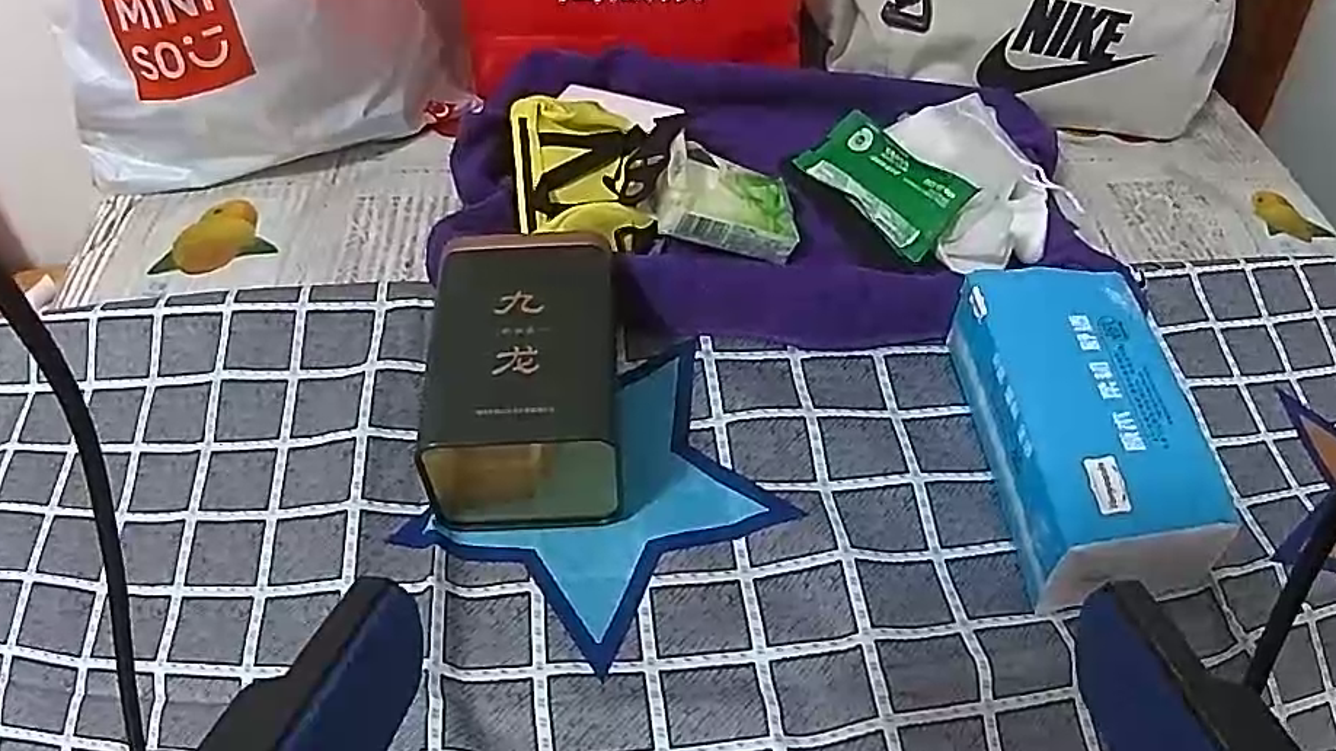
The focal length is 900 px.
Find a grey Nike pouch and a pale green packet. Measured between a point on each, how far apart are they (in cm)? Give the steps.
Grey Nike pouch: at (1039, 6), depth ≈ 56.0 cm
Pale green packet: at (728, 207), depth ≈ 45.9 cm
Offset in the image plane ≈ 26.4 cm
Depth offset = 56.0 - 45.9 = 10.1 cm
Total distance = √(offset in the image plane² + depth offset²) = √(26.4² + 10.1²) = 28.3 cm
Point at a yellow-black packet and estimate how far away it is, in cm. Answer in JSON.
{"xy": [575, 165], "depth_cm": 47.6}
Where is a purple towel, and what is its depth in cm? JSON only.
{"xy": [764, 283], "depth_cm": 43.3}
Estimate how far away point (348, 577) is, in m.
0.336
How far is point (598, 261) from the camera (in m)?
0.396
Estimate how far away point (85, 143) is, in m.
0.475
